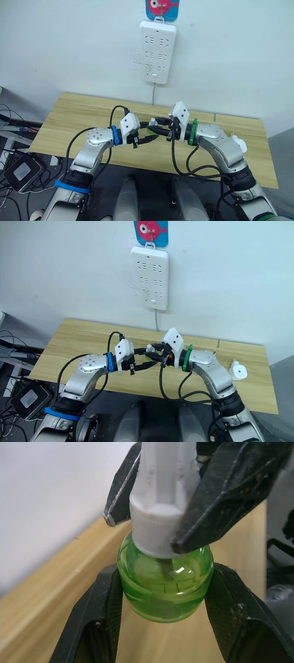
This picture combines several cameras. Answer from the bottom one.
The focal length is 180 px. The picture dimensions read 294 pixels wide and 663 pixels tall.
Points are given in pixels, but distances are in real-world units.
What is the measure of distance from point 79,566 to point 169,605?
0.231 m

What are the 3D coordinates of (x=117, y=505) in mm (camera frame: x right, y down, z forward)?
(-12, -18, 71)

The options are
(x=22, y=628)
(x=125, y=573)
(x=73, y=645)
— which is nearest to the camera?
(x=73, y=645)

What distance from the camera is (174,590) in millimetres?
70

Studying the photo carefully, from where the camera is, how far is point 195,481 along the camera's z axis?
0.054 metres

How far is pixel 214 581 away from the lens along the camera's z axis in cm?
7.7

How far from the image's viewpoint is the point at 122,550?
76 mm

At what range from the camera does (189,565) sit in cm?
6.9

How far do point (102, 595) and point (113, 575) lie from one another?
1.2 centimetres

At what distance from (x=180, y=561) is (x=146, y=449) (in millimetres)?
39

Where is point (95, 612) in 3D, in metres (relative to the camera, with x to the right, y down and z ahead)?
(-0.017, 0.020, 0.059)

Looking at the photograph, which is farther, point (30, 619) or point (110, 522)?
point (30, 619)

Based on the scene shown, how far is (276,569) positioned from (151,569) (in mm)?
1020

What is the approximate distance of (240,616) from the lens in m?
0.058

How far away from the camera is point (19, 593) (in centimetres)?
22.9

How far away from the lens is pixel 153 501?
0.054 m

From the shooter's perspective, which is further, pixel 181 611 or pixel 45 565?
pixel 45 565

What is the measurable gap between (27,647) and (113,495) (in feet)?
0.663

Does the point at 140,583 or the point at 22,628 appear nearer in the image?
the point at 140,583

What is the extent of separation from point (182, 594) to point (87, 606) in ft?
0.117

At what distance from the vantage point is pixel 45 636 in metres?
0.196

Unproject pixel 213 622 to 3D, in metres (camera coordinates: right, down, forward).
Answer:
(0.028, 0.030, 0.076)

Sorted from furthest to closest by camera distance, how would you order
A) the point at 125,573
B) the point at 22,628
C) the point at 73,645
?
the point at 22,628 > the point at 125,573 > the point at 73,645
